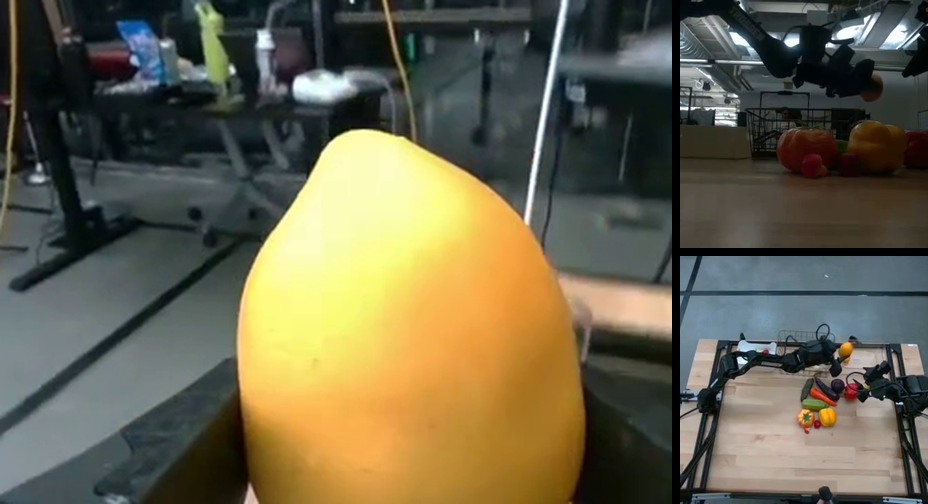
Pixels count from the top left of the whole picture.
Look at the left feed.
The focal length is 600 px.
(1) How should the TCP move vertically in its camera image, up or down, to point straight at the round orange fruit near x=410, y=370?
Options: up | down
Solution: up
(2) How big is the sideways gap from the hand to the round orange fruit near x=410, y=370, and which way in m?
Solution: left by 0.003m
